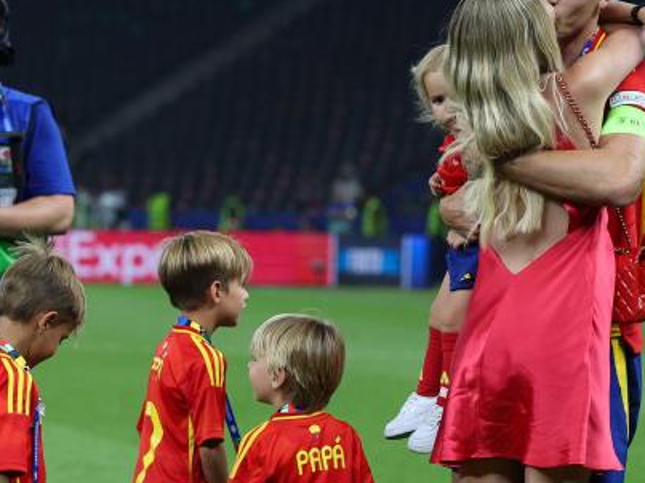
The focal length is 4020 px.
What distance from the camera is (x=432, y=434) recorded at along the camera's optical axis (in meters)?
11.4

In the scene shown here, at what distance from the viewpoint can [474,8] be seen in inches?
370

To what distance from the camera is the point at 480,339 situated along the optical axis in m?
9.58

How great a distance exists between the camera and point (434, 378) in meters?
12.0

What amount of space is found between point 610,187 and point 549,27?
1.42 ft

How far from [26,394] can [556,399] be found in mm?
1604

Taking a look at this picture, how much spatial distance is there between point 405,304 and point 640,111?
2055 inches

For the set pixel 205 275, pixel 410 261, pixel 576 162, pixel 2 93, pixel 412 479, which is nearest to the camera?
pixel 576 162

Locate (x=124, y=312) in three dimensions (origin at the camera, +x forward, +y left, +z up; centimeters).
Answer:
(5351, 264, -95)

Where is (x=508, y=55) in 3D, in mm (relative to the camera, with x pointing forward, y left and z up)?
(9331, -431, 433)

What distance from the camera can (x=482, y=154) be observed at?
955 cm

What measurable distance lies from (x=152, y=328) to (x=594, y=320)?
38.2 metres

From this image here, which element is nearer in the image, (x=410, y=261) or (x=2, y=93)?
(x=2, y=93)

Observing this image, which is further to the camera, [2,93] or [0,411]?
[2,93]

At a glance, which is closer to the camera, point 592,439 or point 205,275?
point 592,439

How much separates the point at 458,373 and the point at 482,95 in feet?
2.27

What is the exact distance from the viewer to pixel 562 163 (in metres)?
9.37

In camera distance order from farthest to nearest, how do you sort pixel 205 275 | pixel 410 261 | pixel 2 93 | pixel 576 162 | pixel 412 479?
pixel 410 261
pixel 412 479
pixel 2 93
pixel 205 275
pixel 576 162

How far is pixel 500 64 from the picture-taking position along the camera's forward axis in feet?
30.7

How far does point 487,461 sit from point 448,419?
0.14 meters

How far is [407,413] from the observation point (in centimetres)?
1171

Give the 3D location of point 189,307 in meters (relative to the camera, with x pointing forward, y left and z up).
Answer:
(11.52, 0.38, -0.19)

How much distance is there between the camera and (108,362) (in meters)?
38.2
